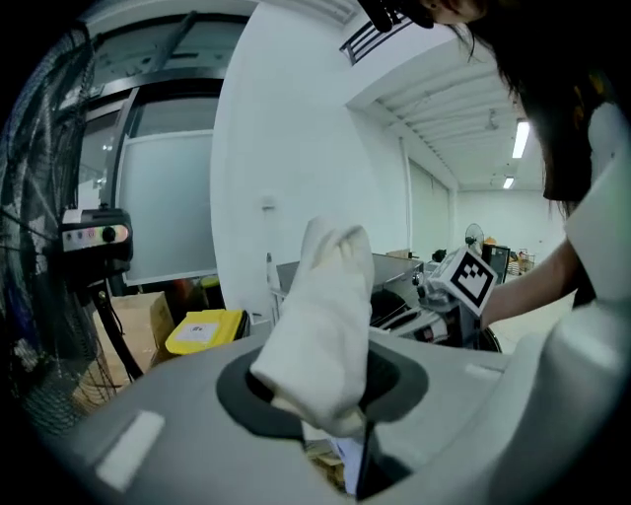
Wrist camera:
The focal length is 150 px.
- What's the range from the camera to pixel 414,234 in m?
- 2.35 meters
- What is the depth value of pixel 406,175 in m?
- 1.79 meters
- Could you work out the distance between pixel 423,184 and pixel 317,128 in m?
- 2.59 meters
